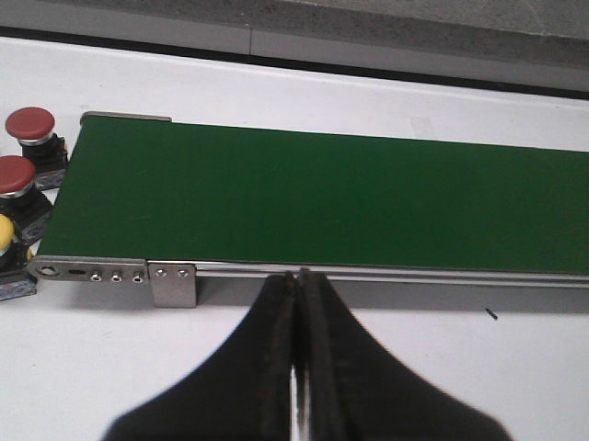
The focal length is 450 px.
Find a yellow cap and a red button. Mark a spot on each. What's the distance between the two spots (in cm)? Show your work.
Yellow cap: at (6, 229), depth ≈ 32.1 cm
Red button: at (29, 123), depth ≈ 38.6 cm
Difference across the image ≈ 8.8 cm
Depth difference = 38.6 - 32.1 = 6.5 cm
Straight-line distance = √(difference across the image² + depth difference²) = √(8.8² + 6.5²) = 10.9 cm
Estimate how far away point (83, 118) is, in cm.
41.1
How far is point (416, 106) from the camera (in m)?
0.602
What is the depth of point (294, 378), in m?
0.120
